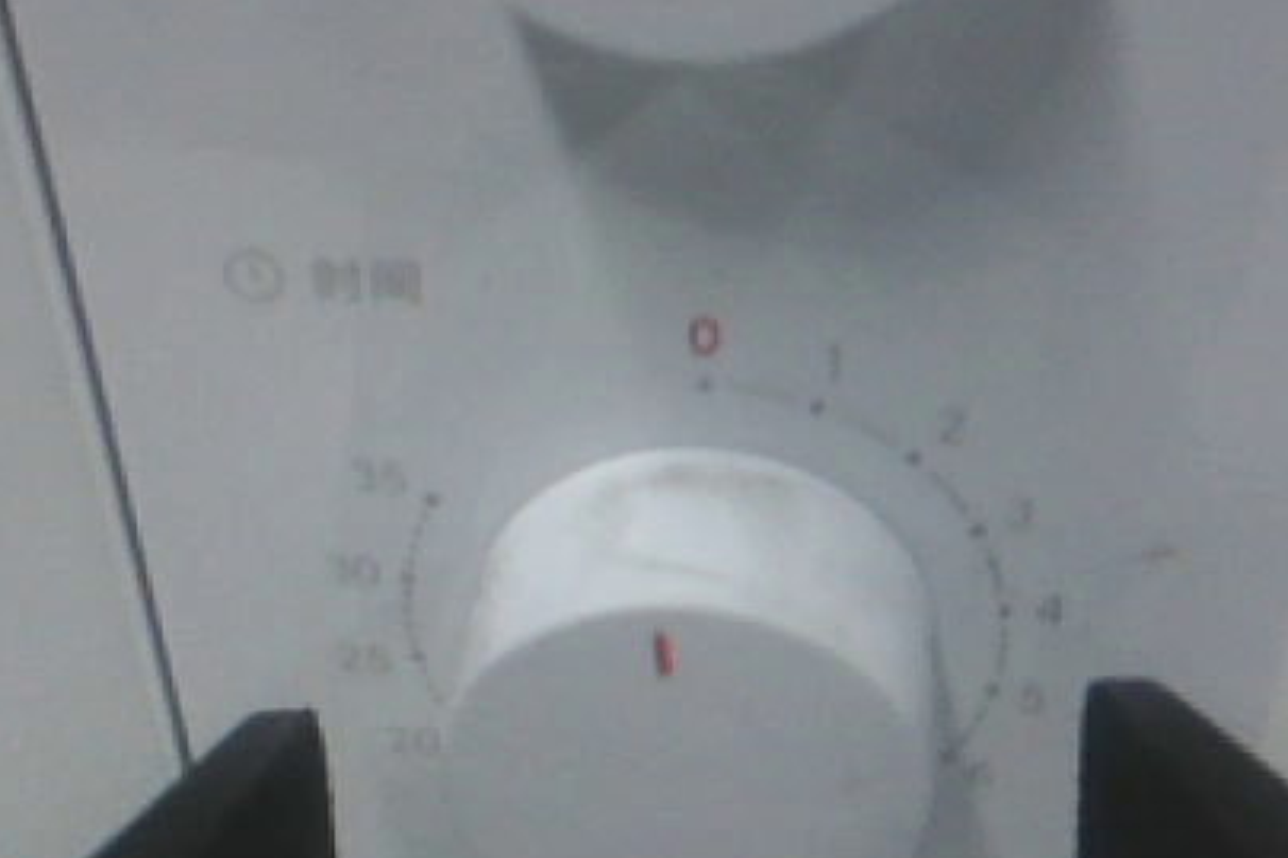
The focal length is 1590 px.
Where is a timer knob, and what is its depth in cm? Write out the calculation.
Position in the image: (693, 735)
Edges: (462, 661), (937, 741)
Apparent size = √((937 − 462)² + (741 − 661)²) = 482 px
True size ≈ 3.3 cm
Distance = focal length × true size ÷ apparent size = 1590 × 3.3 ÷ 482 = 10.9 cm
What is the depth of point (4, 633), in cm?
13.2
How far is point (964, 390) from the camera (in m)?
0.112
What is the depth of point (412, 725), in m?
0.134
